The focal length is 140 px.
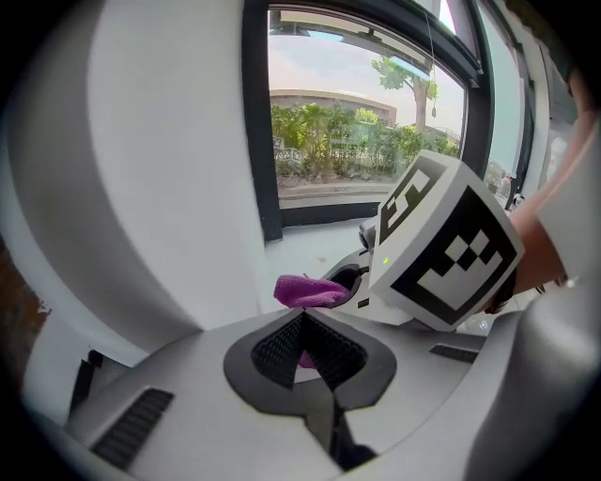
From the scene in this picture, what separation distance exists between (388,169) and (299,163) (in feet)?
1.035

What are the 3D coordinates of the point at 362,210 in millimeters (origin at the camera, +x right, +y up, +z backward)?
(171, 81, -378)

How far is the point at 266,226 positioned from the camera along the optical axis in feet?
0.971

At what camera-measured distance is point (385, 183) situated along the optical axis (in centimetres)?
44.6

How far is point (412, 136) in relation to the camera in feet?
1.190

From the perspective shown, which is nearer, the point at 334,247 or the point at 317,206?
the point at 334,247

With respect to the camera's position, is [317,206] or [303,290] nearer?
[303,290]

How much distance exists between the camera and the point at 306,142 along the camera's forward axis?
348 millimetres

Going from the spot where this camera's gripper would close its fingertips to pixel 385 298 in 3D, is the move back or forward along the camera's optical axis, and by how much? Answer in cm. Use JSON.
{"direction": "back", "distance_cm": 5.5}

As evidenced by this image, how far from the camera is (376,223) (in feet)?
0.323

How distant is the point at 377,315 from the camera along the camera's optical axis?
0.076 m

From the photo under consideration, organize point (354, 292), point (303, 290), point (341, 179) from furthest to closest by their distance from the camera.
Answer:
point (341, 179) → point (303, 290) → point (354, 292)

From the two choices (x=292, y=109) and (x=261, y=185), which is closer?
(x=261, y=185)

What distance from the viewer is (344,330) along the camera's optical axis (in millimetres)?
68

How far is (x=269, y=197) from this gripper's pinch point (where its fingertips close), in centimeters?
21.5

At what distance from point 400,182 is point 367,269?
0.263 feet

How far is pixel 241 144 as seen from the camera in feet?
0.540

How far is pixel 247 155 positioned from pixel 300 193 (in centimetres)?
22.6

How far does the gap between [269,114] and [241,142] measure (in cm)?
7.8

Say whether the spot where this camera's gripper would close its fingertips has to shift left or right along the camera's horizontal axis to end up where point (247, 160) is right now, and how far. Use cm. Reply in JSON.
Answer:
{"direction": "left", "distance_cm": 9.2}

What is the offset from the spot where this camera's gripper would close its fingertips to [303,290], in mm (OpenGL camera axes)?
(-5, -1, -36)

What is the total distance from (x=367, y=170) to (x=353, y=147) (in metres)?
0.090

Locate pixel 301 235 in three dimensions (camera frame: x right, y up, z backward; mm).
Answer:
(2, 10, -335)

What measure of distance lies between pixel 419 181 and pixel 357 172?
0.421m

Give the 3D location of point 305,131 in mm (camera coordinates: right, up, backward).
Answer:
(12, 292, -331)

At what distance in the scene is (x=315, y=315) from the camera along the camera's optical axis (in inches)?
3.62

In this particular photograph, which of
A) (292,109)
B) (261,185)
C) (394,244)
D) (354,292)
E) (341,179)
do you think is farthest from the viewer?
(341,179)
